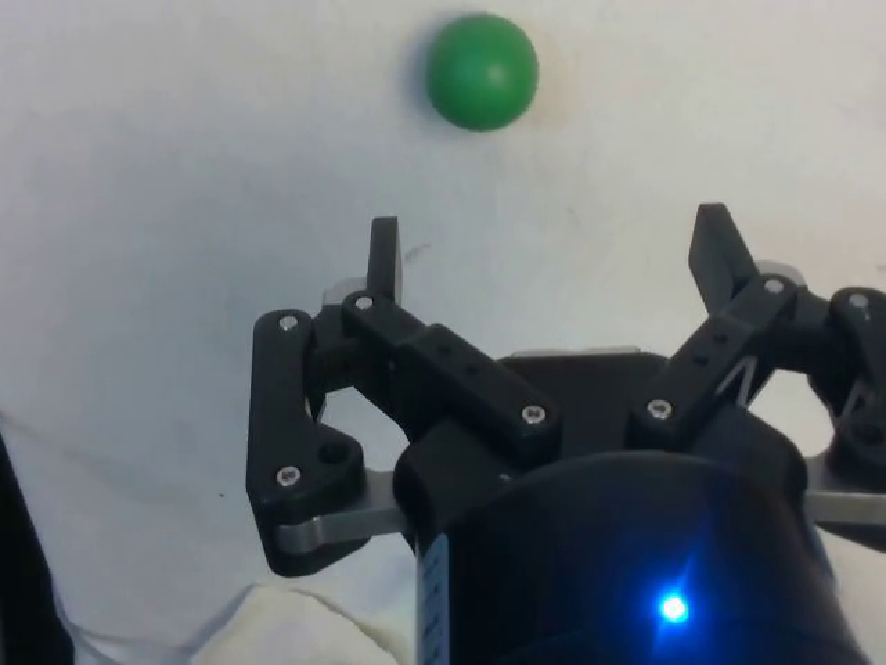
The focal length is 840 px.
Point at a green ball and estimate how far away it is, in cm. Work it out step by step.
Position in the image: (481, 58)
Edges: (427, 72), (537, 72)
Size in the image = 537 - 427 = 110 px
Actual size ≈ 4.2 cm
Distance = focal length * actual size / size in the image = 840 * 4.2 / 110 = 32.1 cm
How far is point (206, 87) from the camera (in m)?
0.359
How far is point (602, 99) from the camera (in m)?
0.360
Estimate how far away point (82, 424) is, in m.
0.483
